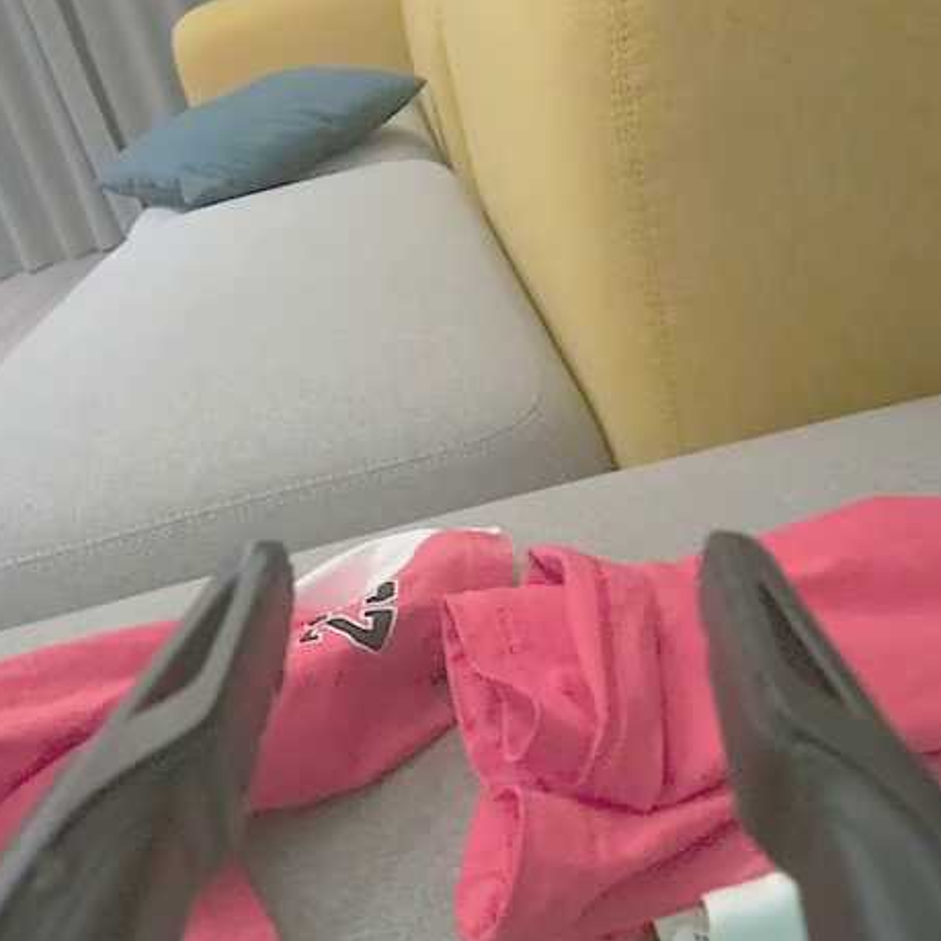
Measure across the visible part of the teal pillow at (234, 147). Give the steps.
Physical size ≈ 52.2 cm
Endpoints: (127, 194), (404, 74)
Size in pixels = √((404 - 127)² + (194 - 74)²) = 302 px
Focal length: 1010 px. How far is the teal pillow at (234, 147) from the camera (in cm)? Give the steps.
Distance from the camera = focal length × physical size / size in pixels = 1010 × 52.2 / 302 = 174.6 cm
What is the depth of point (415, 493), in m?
0.629
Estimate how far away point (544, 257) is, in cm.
79.1
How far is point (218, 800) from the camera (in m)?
0.083
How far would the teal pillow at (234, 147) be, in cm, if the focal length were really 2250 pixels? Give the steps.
Distance from the camera = focal length × physical size / size in pixels = 2250 × 52.2 / 302 = 388.9 cm
